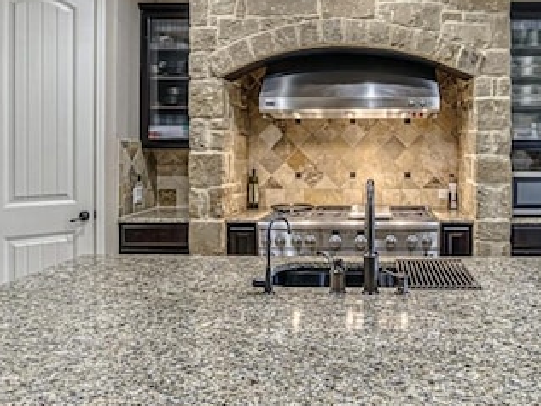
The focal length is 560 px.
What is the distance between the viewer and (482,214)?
11.6 ft

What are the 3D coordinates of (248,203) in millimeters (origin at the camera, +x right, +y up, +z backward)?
(-151, 3, -4465)

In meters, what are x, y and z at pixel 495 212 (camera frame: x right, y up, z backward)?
(1.48, -0.07, -3.51)

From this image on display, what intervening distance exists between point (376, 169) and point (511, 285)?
8.38 feet

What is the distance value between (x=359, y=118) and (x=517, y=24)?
1.38 metres

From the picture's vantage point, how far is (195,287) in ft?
6.52

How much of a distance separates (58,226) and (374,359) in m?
3.00

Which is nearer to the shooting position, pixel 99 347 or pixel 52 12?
pixel 99 347

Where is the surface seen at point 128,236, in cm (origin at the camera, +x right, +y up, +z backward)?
(-91, -21, -399)

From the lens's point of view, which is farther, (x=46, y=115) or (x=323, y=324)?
(x=46, y=115)

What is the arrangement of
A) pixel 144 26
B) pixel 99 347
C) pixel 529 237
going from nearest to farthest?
pixel 99 347, pixel 529 237, pixel 144 26

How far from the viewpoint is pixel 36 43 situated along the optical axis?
12.0 ft

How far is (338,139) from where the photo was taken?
437 cm

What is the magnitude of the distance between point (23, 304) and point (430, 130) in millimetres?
3207

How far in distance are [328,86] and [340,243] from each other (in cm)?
105

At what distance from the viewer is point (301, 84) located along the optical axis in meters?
3.79

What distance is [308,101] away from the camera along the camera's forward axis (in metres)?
3.75

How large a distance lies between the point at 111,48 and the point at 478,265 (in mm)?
2869

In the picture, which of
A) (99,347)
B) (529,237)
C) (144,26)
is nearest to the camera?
(99,347)

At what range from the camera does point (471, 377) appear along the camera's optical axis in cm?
111

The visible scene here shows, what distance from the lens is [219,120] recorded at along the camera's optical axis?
3.80 meters

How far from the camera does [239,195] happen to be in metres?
4.27

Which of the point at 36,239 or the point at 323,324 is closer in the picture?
the point at 323,324
